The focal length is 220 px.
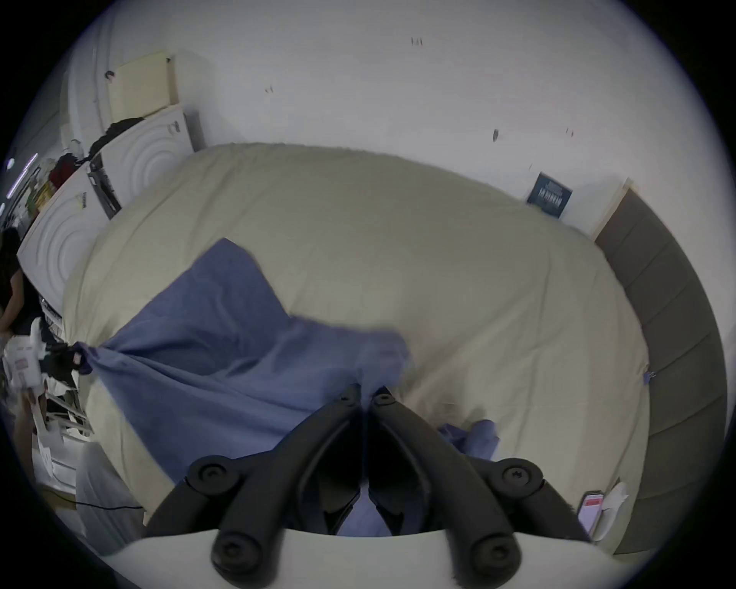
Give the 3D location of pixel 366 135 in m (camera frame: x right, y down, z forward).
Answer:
(-0.007, -0.648, 0.731)

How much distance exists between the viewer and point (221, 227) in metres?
0.390

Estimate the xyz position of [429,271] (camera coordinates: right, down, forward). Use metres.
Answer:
(0.103, -0.040, 0.356)

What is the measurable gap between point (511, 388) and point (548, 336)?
0.135m

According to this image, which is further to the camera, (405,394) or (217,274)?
(217,274)

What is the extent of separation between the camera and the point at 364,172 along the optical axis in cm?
57.8

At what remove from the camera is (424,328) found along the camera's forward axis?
294 millimetres

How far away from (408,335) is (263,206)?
16.59 inches

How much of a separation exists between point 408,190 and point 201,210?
55.6cm

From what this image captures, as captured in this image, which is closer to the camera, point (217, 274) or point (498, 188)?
point (217, 274)

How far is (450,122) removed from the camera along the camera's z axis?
59.6cm

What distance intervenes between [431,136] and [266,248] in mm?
732

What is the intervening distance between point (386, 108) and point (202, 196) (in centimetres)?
70.9

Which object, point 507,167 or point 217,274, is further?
point 507,167

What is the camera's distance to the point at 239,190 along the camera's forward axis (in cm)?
49.0

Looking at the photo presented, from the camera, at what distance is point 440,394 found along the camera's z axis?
0.800 feet

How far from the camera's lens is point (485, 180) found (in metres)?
0.714

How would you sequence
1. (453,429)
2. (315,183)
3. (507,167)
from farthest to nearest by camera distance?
(507,167), (315,183), (453,429)

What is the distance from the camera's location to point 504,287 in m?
0.347

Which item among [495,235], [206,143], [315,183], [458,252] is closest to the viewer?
[458,252]

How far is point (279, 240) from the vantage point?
1.229 ft

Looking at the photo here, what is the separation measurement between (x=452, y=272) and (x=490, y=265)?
0.094 meters

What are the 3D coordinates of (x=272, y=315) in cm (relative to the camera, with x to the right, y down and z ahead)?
(-13.0, 2.9, 27.8)
